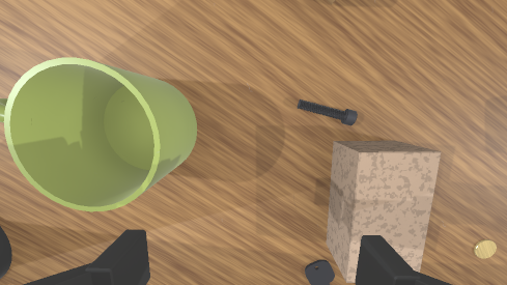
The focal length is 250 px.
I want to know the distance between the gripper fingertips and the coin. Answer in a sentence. The coin is 10.2in away.
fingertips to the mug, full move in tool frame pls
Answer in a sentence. I'd say 5.0in to the left, 1.6in up and 4.0in forward.
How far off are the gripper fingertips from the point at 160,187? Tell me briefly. About 5.8in.
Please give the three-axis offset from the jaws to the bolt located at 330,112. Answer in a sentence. The bolt located at 330,112 is 2.4in to the right, 2.2in up and 4.4in forward.
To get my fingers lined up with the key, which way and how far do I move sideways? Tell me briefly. 2.6in to the right or so.
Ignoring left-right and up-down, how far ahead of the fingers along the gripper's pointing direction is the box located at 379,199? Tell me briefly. Something like 2.5in.
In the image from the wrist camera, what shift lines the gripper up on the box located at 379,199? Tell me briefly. Approximately 3.3in to the right and 0.0in up.
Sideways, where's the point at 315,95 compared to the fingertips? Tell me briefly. 2.0in to the right or so.
